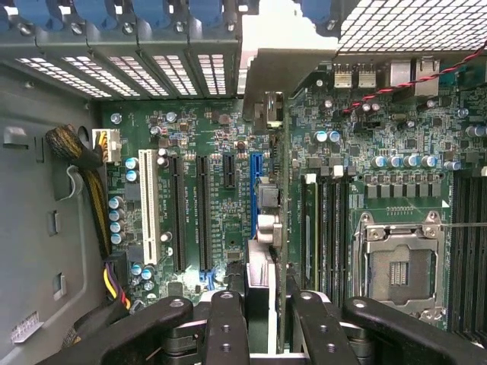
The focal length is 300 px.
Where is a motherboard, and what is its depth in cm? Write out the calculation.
Location: (193, 184)
Endpoints: (109, 204), (454, 206)
Size in pixels = sqrt((454 - 109)^2 + (206 - 204)^2) = 345 px
Actual size: about 27.3 cm
Distance from the camera = focal length * actual size / size in pixels = 300 * 27.3 / 345 = 23.7 cm
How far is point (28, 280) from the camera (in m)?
0.152
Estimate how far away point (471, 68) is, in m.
0.223
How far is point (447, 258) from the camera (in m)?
0.245
